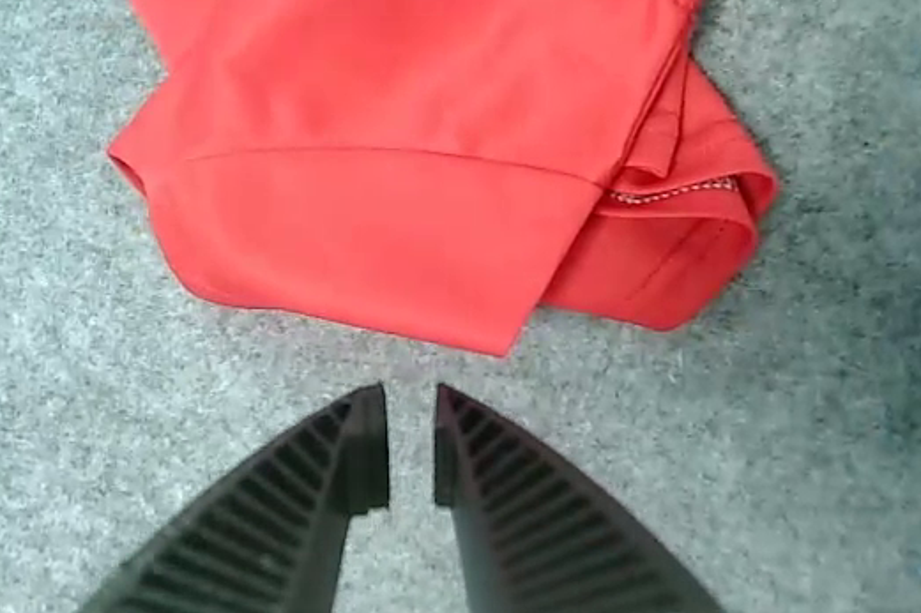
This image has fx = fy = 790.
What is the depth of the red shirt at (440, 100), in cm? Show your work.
Real span ≈ 17.0 cm
Endpoints: (147, 100), (725, 100)
Span in the image = 725 − 147 = 578 px
Depth = focal length × real span / span in the image = 790 × 17.0 / 578 = 23.2 cm
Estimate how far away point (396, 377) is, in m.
0.247
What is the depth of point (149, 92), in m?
0.265
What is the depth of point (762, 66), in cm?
23.0
